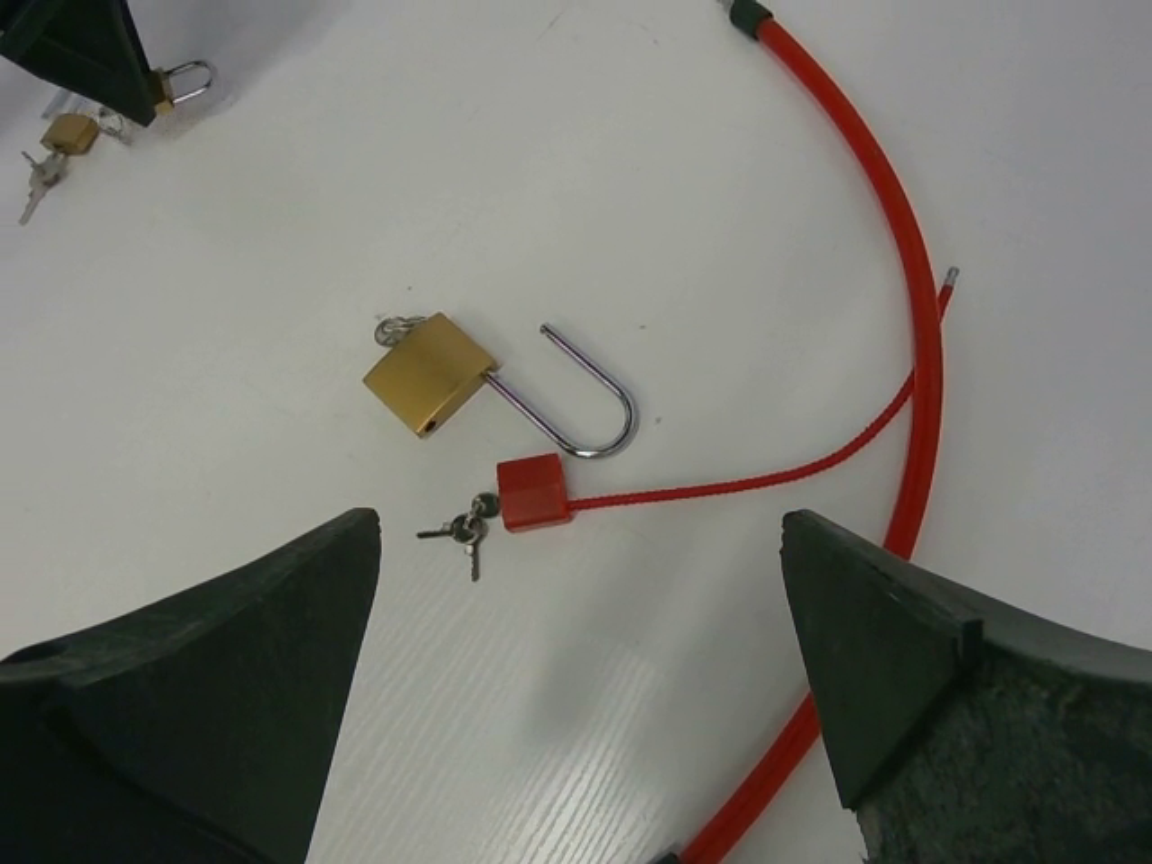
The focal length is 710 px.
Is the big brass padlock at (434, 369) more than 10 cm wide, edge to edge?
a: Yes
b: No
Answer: b
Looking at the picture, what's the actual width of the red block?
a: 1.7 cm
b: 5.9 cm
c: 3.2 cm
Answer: c
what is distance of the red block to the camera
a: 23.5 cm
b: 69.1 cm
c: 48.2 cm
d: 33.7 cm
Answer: d
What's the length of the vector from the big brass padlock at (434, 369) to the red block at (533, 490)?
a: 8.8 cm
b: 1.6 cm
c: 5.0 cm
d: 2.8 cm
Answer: a
